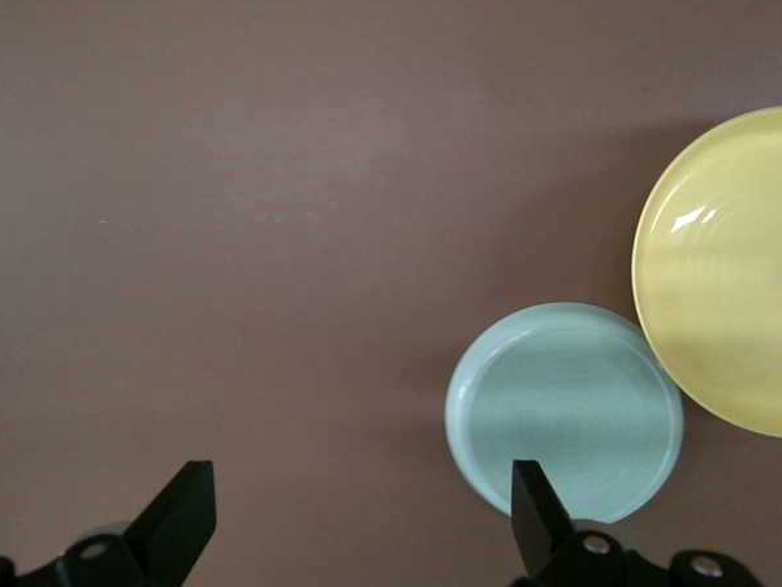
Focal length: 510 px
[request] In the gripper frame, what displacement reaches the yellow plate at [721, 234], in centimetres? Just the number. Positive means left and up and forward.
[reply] -24.5, 7.7, 20.4
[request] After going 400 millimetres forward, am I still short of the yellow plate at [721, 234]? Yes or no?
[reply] No.
